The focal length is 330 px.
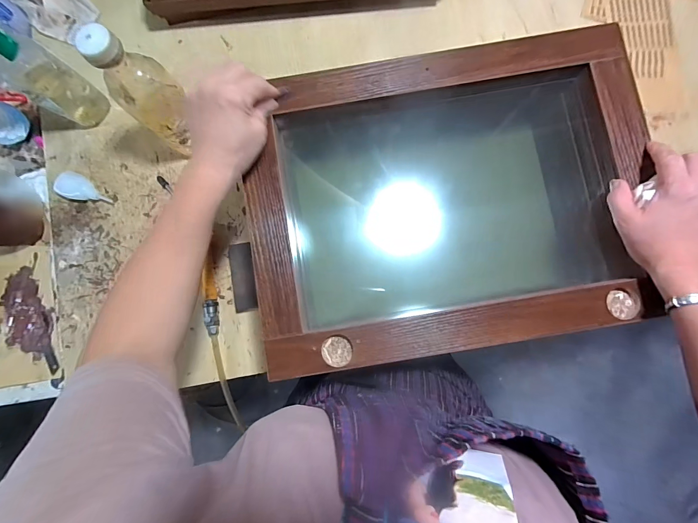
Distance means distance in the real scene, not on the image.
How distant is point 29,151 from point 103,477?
0.619 meters

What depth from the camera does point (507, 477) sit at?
0.235 metres

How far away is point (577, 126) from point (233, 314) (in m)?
0.549

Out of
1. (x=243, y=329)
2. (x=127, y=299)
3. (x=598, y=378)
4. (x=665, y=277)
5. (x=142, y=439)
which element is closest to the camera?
(x=142, y=439)

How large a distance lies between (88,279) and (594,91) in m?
0.753

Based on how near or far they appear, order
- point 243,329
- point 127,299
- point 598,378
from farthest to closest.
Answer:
point 598,378
point 243,329
point 127,299

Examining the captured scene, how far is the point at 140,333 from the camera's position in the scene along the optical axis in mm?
298

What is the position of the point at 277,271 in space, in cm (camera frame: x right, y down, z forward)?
(-8.0, 1.1, 36.9)

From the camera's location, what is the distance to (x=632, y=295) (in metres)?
0.363

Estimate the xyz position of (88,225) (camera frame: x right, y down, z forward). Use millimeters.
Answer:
(-424, -58, 535)

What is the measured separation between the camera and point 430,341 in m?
0.357

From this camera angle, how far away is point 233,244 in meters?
0.520

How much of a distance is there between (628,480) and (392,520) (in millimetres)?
1599

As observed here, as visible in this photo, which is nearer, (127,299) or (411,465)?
(411,465)

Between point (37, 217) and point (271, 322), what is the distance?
47.1 cm

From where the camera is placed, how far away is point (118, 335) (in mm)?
287

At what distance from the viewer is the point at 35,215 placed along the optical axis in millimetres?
531

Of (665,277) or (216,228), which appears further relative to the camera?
(216,228)

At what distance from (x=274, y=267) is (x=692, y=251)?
0.420 m

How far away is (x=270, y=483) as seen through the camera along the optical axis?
0.222m

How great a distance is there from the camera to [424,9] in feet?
1.858

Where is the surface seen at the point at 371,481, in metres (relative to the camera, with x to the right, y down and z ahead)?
(0.015, 0.143, 0.215)

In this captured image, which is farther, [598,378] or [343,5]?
[598,378]
